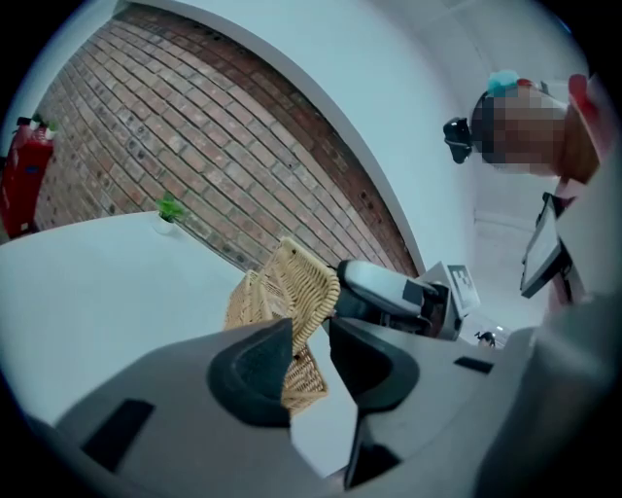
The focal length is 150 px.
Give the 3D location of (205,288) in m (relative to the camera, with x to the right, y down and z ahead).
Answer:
(-0.253, 0.101, 0.299)

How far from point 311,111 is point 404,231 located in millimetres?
763

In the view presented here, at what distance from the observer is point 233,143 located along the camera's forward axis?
0.416 meters

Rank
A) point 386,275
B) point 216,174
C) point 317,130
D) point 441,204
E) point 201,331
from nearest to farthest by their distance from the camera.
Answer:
point 386,275 → point 201,331 → point 216,174 → point 317,130 → point 441,204

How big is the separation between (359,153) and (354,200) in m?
0.217

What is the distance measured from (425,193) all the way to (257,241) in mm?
903

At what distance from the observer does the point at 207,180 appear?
1.359ft

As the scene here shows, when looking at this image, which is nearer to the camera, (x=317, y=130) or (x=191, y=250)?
(x=191, y=250)

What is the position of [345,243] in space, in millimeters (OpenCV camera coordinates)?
(168, -12, 708)

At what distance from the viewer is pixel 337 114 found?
42.0cm

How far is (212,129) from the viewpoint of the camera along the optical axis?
372 millimetres

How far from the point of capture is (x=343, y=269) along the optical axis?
107 millimetres

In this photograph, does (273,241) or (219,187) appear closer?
(219,187)

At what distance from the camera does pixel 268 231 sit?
545 mm

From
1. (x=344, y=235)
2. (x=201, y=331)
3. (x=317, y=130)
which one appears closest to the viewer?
(x=201, y=331)

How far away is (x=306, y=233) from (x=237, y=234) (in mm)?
273

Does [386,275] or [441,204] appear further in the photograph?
[441,204]

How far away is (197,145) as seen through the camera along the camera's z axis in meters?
0.367

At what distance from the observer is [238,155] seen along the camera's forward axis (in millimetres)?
435

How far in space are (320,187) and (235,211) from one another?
0.347m

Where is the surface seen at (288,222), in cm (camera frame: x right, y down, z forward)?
(-9.1, -9.4, 56.8)

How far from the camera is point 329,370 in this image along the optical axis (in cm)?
36.1

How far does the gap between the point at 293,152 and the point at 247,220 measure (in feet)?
1.037
